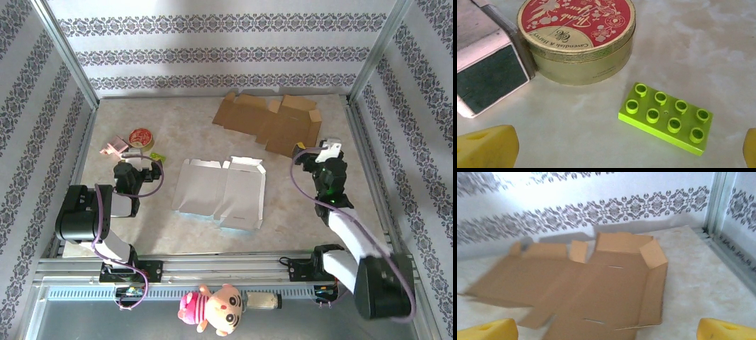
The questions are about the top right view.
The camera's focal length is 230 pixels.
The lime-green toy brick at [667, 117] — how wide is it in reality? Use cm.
3.2cm
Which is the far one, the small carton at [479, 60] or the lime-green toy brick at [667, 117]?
the lime-green toy brick
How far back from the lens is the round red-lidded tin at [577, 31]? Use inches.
7.0in
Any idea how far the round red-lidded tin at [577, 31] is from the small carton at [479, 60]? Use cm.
6.9cm
